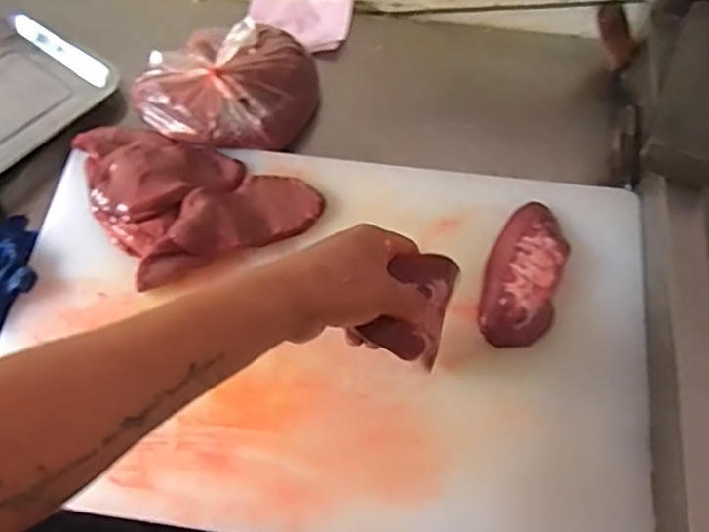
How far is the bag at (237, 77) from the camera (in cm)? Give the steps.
Opposite edges: (131, 86), (319, 86)
Actual size ≈ 20.4 cm
Size in pixels = 319 - 131 = 188 px
Focal length ≈ 650 px
Distance from the camera = focal length * actual size / size in pixels = 650 * 20.4 / 188 = 70.5 cm
